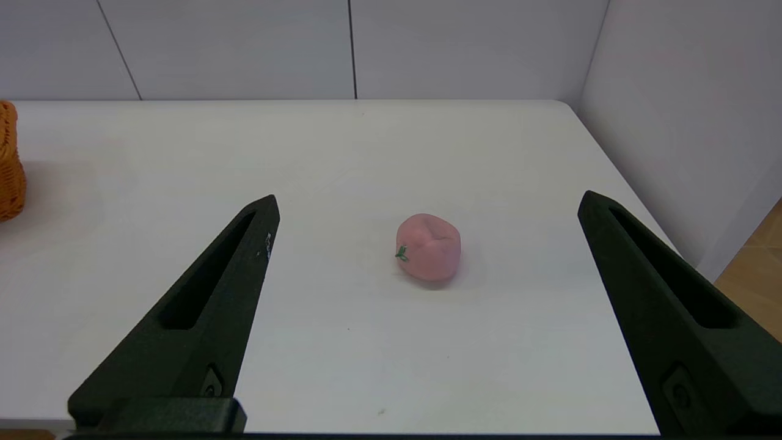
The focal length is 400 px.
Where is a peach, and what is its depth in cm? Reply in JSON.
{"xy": [427, 247], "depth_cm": 30.7}
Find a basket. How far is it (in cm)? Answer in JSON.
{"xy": [9, 161], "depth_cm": 40.0}
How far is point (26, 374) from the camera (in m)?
0.274
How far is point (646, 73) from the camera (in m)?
0.475
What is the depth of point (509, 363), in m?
0.274
